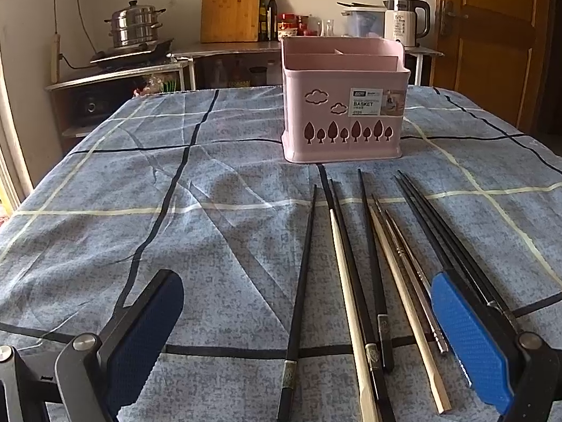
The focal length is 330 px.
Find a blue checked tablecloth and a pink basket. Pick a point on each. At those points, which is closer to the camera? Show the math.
Blue checked tablecloth: pixel (109, 228), depth: about 26.9 cm
Pink basket: pixel (342, 113), depth: about 37.4 cm
Compare the depths: 26.9 < 37.4
Closer: blue checked tablecloth
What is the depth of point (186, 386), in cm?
14.6
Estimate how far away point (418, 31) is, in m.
1.332
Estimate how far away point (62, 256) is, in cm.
22.9
